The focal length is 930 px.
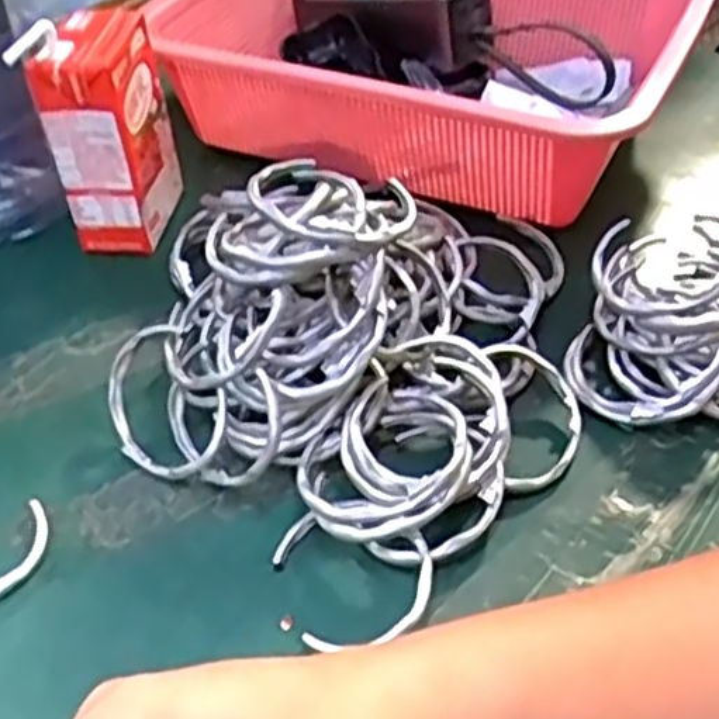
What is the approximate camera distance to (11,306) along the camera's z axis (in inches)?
18.88

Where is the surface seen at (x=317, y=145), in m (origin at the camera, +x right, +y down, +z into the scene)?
(-0.023, -0.119, 0.521)

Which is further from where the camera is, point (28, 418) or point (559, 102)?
point (559, 102)

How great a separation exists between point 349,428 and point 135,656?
4.53 inches

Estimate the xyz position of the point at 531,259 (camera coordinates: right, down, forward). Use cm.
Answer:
(8.5, -4.9, 45.8)

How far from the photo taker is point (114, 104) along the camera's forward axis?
1.461 ft

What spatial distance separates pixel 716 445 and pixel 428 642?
20.1 cm

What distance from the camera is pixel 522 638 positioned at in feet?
0.823

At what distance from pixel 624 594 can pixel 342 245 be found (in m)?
0.161

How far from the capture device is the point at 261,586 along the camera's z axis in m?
0.349

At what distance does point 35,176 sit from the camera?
523 millimetres

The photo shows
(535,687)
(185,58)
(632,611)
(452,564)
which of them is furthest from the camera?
(185,58)

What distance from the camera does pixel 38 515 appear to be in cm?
37.4

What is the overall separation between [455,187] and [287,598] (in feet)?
0.840

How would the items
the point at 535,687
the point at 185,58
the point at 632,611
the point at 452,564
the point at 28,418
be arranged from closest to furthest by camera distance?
the point at 535,687
the point at 632,611
the point at 452,564
the point at 28,418
the point at 185,58

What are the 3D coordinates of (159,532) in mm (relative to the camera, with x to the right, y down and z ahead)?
(-79, 69, 370)

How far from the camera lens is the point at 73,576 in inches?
14.02

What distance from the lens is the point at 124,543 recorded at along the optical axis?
365 millimetres

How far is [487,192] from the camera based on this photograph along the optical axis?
499mm

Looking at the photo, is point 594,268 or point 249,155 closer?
point 594,268

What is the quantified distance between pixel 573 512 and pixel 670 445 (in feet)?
0.193

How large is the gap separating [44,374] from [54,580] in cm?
11.8
